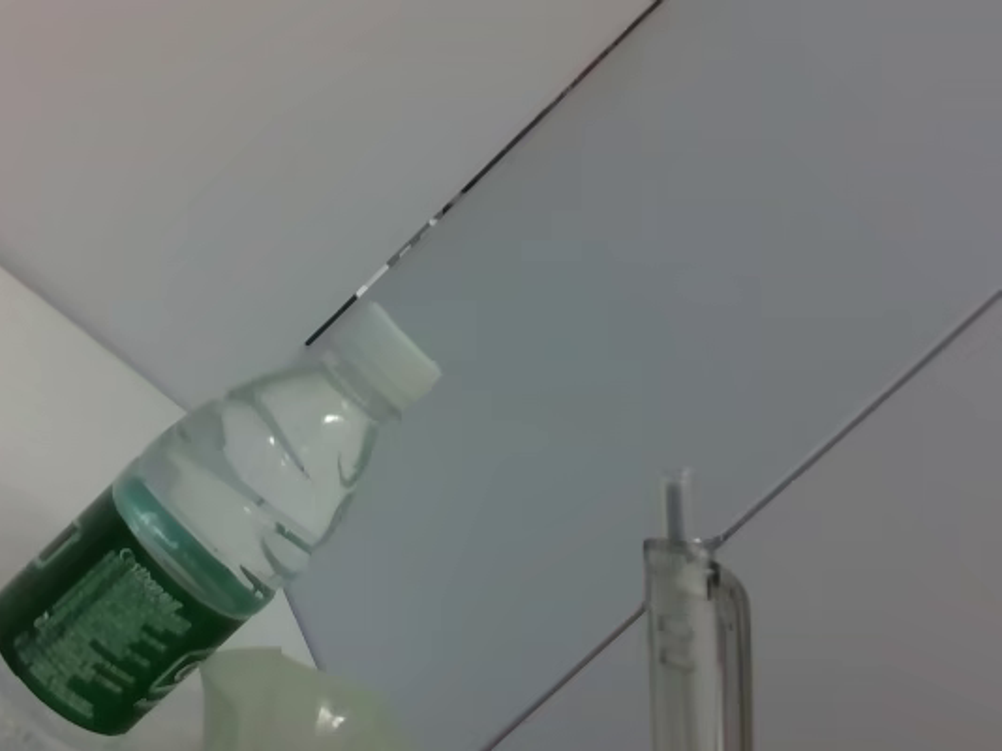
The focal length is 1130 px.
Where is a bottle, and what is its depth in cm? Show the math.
Pixel: (224, 507)
Opposite edges: (124, 472), (255, 612)
Size in the image = sqrt((255 - 124)^2 + (612 - 472)^2) = 192 px
Actual size: about 5.7 cm
Distance from the camera = focal length * actual size / size in the image = 1130 * 5.7 / 192 = 33.5 cm
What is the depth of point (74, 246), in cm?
76.3
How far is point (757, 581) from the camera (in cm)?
49.8
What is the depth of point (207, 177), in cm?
76.7
